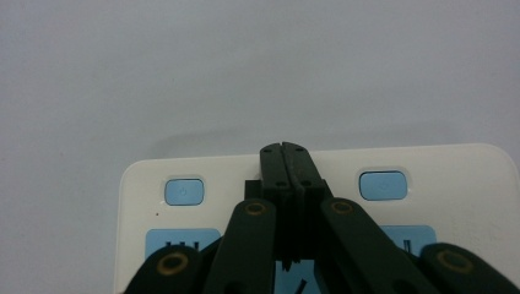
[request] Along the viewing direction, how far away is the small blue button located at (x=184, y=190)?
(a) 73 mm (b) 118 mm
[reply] (b) 118 mm
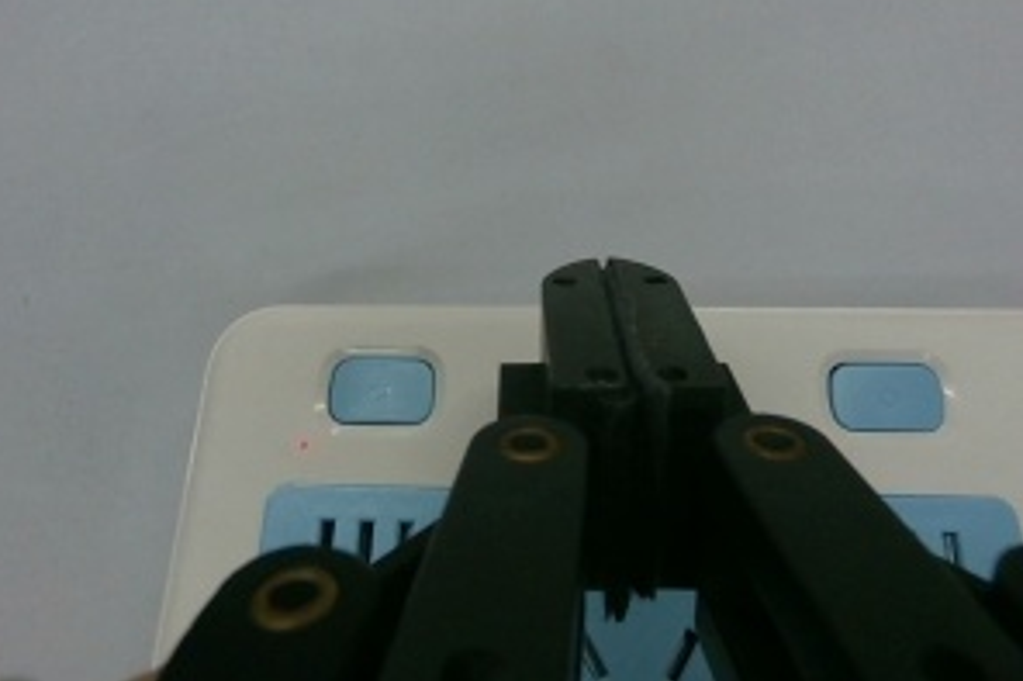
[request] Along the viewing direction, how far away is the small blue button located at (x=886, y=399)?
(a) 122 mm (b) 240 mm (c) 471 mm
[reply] (a) 122 mm
